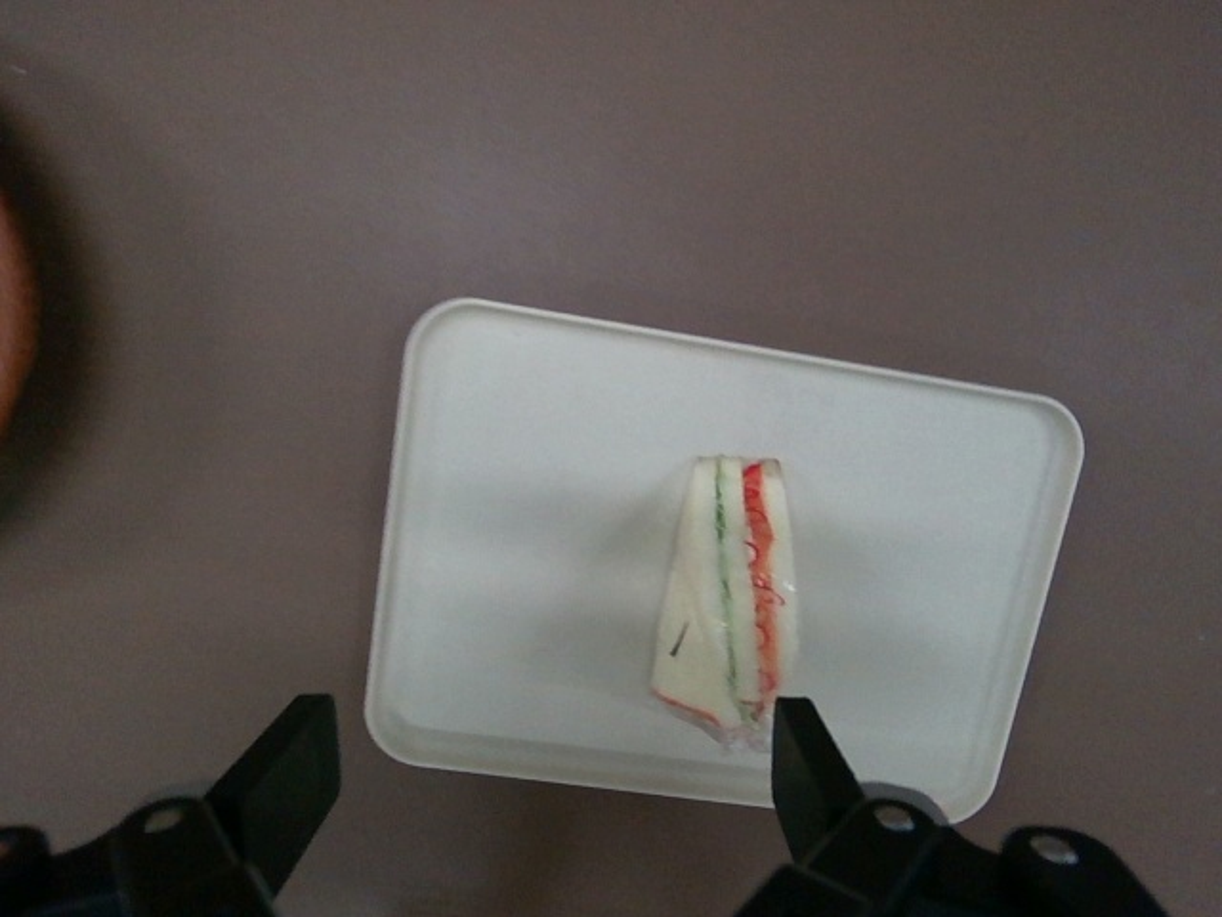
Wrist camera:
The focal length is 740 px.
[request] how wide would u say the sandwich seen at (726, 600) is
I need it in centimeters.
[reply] 7.3 cm or so.
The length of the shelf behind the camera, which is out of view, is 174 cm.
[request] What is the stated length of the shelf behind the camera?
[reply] 174 cm
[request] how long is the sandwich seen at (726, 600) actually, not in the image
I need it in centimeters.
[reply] That's around 15.7 cm.
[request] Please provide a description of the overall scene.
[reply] A wrapped, wedge-shaped sandwich with green and red filling rests on an off-white rectangular tray, which lies on a plain brownish surface. Two black gripper fingers extend into view from the bottom edge. Part of a rounded, reddish-brown object is visible at the left edge.
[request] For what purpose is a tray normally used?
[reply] A tray is normally used for carrying or serving food and other items.
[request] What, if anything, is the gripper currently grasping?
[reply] It is grasping nothing.
